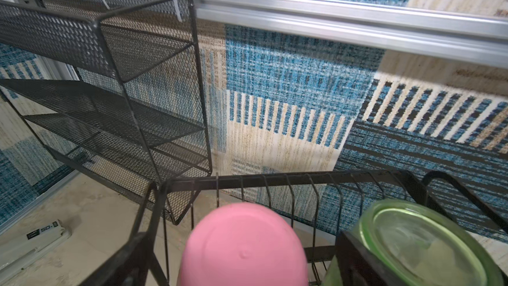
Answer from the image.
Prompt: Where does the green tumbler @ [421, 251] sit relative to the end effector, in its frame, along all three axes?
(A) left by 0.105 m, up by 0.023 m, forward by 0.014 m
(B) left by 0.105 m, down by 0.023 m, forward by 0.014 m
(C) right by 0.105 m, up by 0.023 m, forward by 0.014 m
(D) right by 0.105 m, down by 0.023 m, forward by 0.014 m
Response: D

